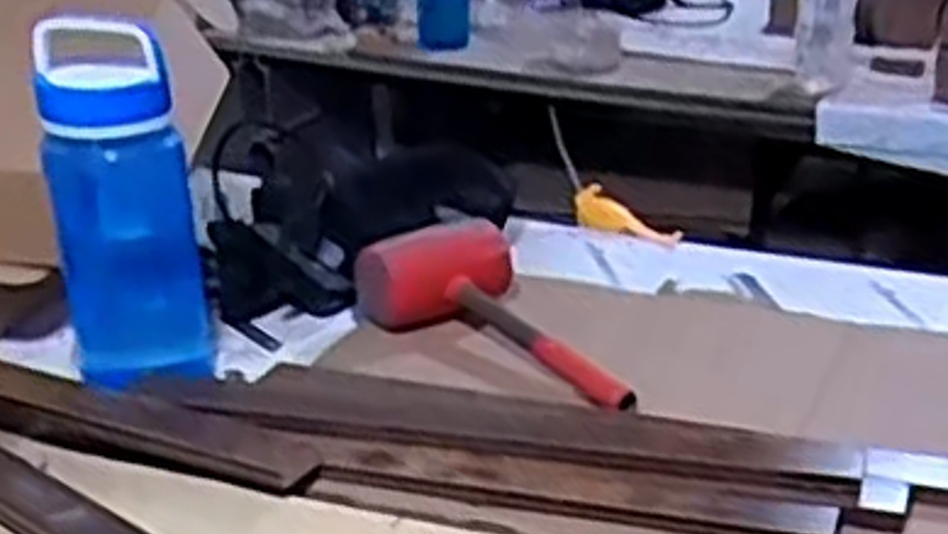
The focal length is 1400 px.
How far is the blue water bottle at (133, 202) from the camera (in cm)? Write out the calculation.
Edge pixels: (90, 16), (148, 378)
True size ≈ 27.9 cm
Size in pixels = √((148 - 90)² + (378 - 16)²) = 367 px
Distance from the camera = focal length × true size / size in pixels = 1400 × 27.9 / 367 = 106.4 cm
